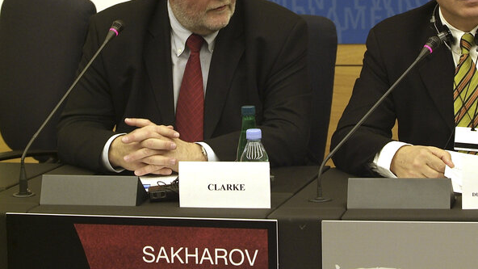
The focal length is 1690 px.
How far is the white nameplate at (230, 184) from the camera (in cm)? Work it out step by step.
Opposite edges: (178, 184), (270, 185)
True size ≈ 22.2 cm
Size in the image = √((270 - 178)² + (185 - 184)²) = 92 px
Depth = focal length · true size / size in the image = 1690 · 22.2 / 92 = 407.8 cm
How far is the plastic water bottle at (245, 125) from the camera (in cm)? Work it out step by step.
Opposite edges: (245, 105), (240, 160)
True size ≈ 15.2 cm
Size in the image = √((245 - 240)² + (160 - 105)²) = 55 px
Depth = focal length · true size / size in the image = 1690 · 15.2 / 55 = 467.1 cm
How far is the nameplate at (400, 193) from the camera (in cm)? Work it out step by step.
Opposite edges: (346, 193), (453, 193)
True size ≈ 25.2 cm
Size in the image = 453 - 346 = 107 px
Depth = focal length · true size / size in the image = 1690 · 25.2 / 107 = 398.0 cm
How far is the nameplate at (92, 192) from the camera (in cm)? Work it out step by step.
Opposite edges: (40, 190), (146, 192)
True size ≈ 27.2 cm
Size in the image = √((146 - 40)² + (192 - 190)²) = 106 px
Depth = focal length · true size / size in the image = 1690 · 27.2 / 106 = 433.7 cm
